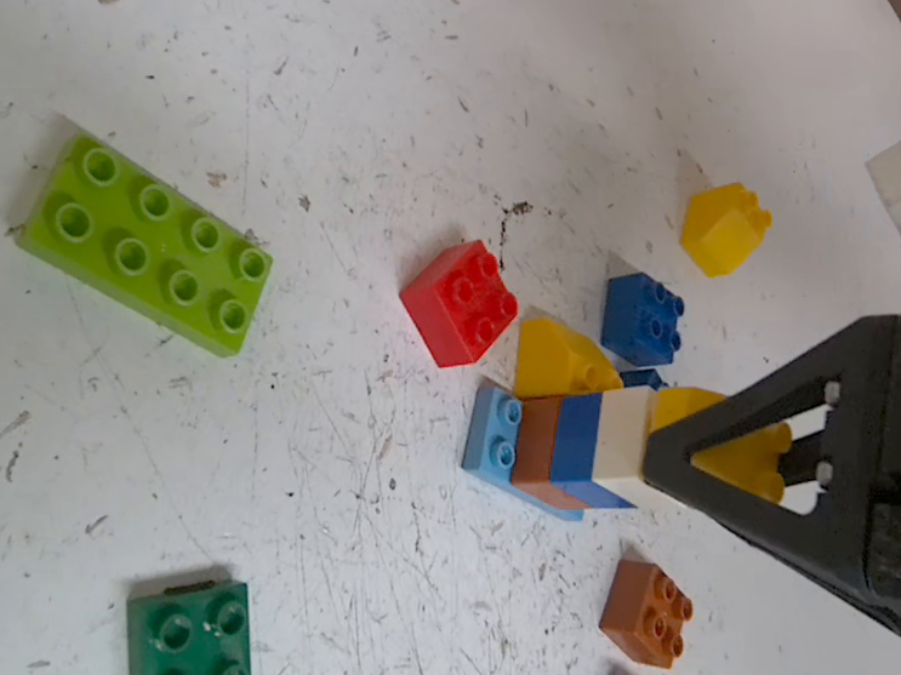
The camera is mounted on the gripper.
**What width must the gripper clear to close on the lime green oblong brick at x=117, y=226, in cm? Round it. Reply in plain English.**
The estimated width of the lime green oblong brick at x=117, y=226 is 3 cm.

**Tell me how long the lime green oblong brick at x=117, y=226 is, end to end. (in cm) Round it. Reply in plain English.**
Taking its longest dimension, the lime green oblong brick at x=117, y=226 measures about 6 cm.

**I want to know how far the lime green oblong brick at x=117, y=226 is from the camera. (in cm) Round it. Reply in plain English.**
Looking through the camera, the lime green oblong brick at x=117, y=226 is about 21 cm away.

